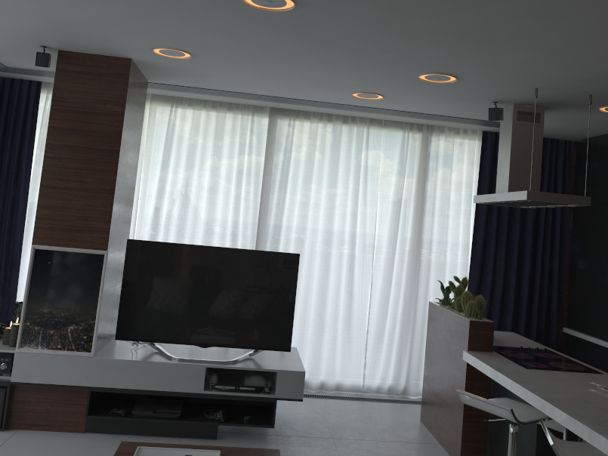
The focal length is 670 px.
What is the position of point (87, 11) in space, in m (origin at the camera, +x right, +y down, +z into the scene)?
(-1.18, -1.18, 3.59)

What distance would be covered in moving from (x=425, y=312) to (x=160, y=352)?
2.60m

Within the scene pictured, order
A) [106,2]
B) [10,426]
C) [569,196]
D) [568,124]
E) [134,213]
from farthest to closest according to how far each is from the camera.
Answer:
[134,213] → [568,124] → [10,426] → [569,196] → [106,2]

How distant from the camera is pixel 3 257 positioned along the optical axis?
595 centimetres

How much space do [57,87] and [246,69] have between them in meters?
1.31

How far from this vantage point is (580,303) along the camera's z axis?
6.11m

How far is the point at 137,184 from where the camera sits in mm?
6135

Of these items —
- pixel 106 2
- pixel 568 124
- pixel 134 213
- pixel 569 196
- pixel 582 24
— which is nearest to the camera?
pixel 582 24

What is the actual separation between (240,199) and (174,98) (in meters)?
1.12

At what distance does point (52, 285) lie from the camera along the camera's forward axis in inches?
182

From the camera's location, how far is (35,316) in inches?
181

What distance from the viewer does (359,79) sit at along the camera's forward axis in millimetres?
4602

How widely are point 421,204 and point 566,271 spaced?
5.15 ft

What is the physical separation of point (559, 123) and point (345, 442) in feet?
10.2

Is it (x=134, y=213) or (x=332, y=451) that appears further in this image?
(x=134, y=213)

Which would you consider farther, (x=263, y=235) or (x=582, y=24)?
(x=263, y=235)

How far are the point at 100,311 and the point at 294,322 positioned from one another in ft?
6.78

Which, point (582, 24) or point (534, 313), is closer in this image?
point (582, 24)

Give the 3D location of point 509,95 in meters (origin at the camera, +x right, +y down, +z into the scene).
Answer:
(1.47, -0.94, 4.63)

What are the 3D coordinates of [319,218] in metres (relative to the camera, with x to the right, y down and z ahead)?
(0.15, -0.09, 6.29)

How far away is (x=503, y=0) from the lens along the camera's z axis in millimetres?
2767

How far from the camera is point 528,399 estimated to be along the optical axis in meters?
3.52

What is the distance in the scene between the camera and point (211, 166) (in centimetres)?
619
